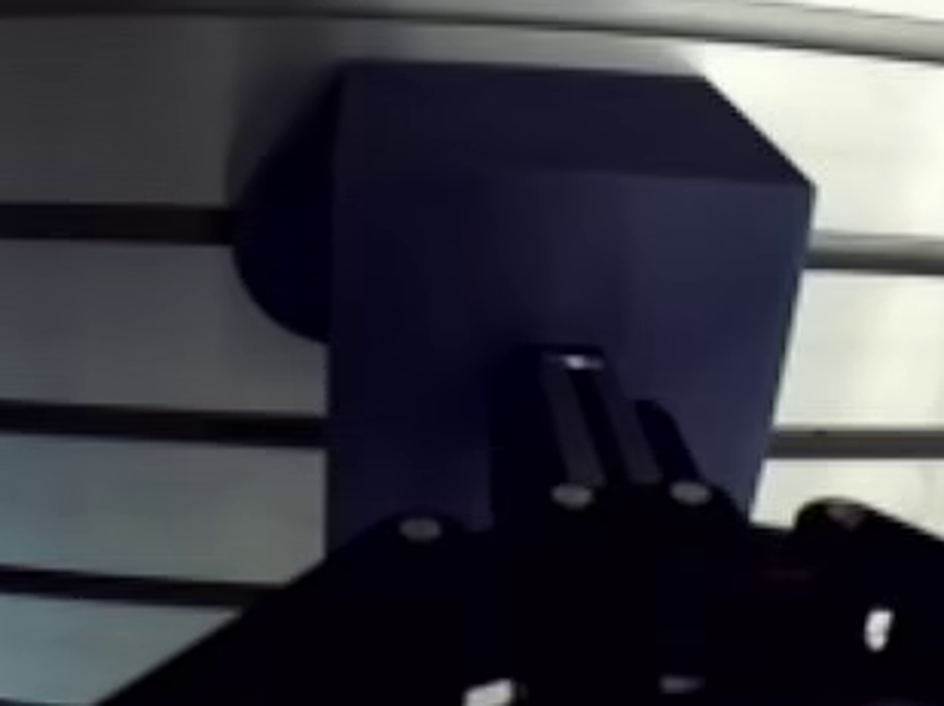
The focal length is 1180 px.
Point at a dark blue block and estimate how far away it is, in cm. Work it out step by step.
Location: (572, 209)
Endpoints: (331, 302), (792, 302)
Size in the image = 792 - 331 = 461 px
Actual size ≈ 7.3 cm
Distance from the camera = focal length × actual size / size in the image = 1180 × 7.3 / 461 = 18.7 cm
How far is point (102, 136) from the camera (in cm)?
24.1
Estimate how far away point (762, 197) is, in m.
0.172
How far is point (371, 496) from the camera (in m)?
0.193
